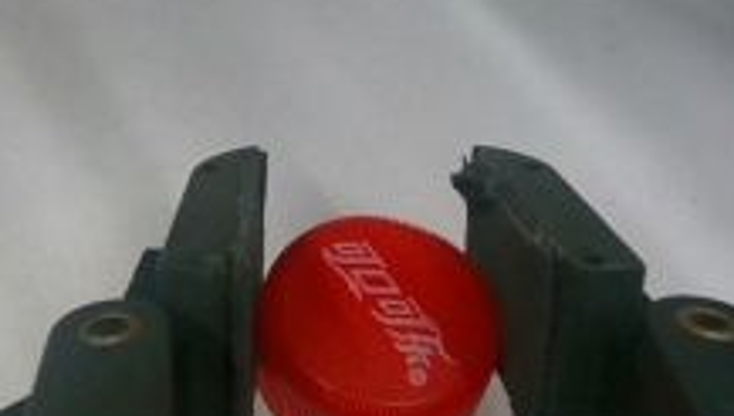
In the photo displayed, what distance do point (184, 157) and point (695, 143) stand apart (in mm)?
91

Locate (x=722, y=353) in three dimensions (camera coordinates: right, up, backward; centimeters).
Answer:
(3.2, -1.3, -7.0)

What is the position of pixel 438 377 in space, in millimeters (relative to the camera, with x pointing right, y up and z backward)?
(8, -19, -84)

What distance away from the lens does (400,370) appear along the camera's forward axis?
0.274 ft

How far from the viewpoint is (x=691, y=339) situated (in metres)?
0.071

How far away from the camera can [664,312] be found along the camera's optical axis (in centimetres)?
7.5

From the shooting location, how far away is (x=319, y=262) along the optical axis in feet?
0.296

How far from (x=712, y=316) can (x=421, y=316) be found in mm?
30

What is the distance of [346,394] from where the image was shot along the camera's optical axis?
0.270 feet

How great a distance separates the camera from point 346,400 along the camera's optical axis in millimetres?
82

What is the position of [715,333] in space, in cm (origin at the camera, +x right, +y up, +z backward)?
(3.3, -1.2, -7.3)

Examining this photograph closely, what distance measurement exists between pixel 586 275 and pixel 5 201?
3.97 inches

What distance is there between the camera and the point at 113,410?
0.060 m

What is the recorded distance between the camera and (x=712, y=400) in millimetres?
64

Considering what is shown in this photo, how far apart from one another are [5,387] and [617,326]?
0.093m

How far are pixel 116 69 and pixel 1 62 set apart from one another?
0.023 m

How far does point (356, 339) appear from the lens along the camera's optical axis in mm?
85
